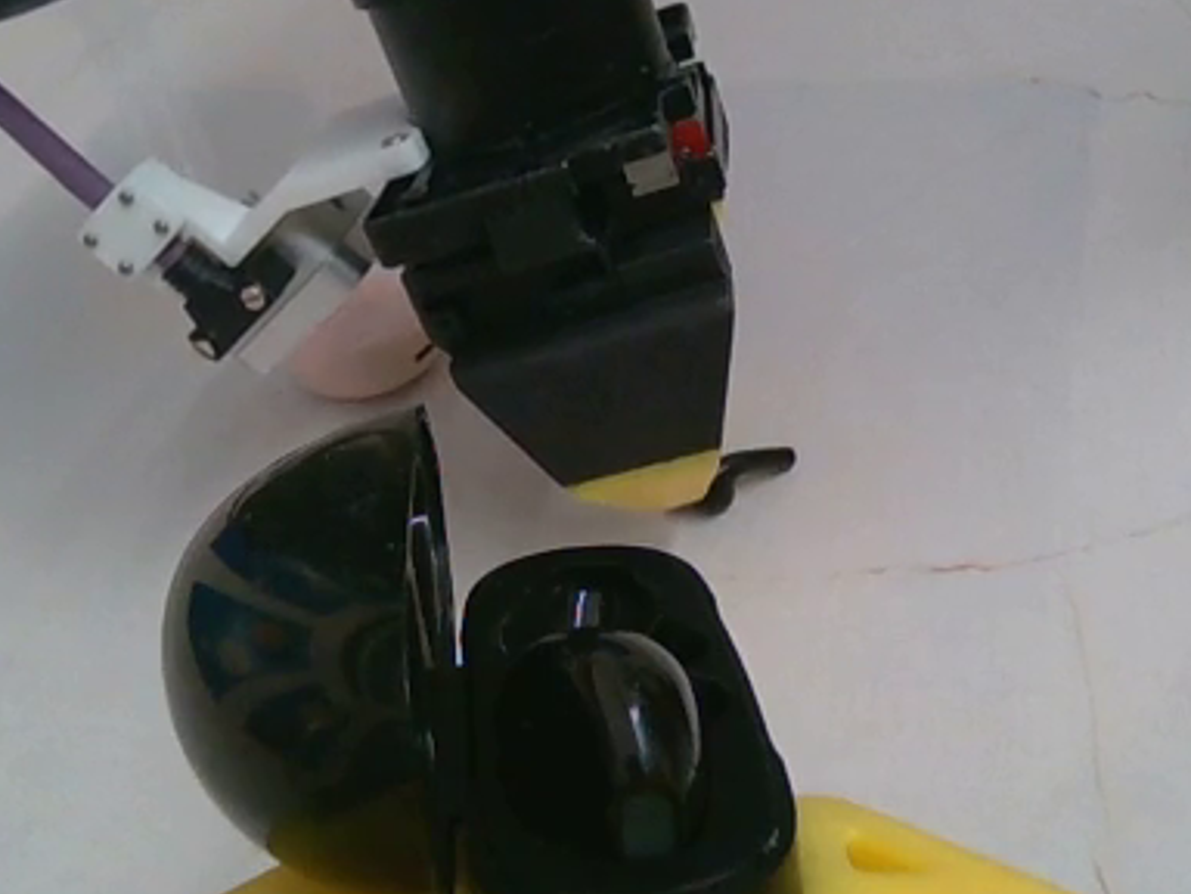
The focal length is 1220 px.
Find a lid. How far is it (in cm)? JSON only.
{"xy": [308, 650], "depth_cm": 6.8}
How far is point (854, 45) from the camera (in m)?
0.506
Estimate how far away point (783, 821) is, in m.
0.073
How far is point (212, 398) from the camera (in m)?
0.383
